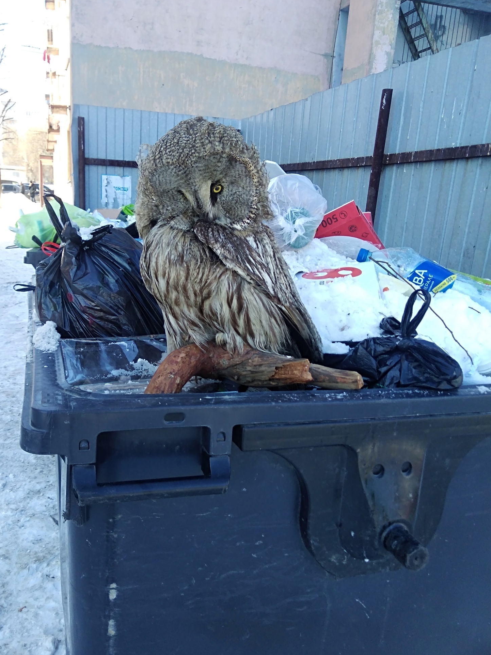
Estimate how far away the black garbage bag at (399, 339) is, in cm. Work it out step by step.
Endpoints: (324, 360), (455, 360)
True size ≈ 35.2 cm
Apparent size = 455 - 324 = 131 px
Focal length ≈ 500 px
Depth = focal length × true size / apparent size = 500 × 35.2 / 131 = 134.4 cm
